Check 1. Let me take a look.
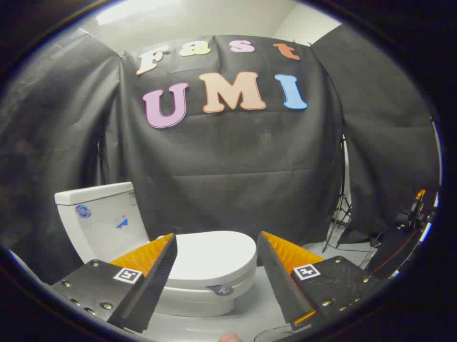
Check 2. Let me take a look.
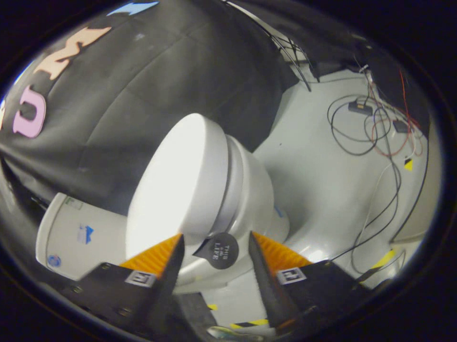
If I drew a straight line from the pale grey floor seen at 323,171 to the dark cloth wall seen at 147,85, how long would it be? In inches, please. 28.6
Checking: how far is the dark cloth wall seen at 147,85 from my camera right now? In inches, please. 18.2
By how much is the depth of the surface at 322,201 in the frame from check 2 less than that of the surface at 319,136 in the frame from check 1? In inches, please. 16.4
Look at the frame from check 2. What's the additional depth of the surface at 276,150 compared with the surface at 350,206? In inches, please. 13.0
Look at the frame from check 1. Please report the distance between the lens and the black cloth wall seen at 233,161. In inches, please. 33.2
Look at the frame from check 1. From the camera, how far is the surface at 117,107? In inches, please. 30.3
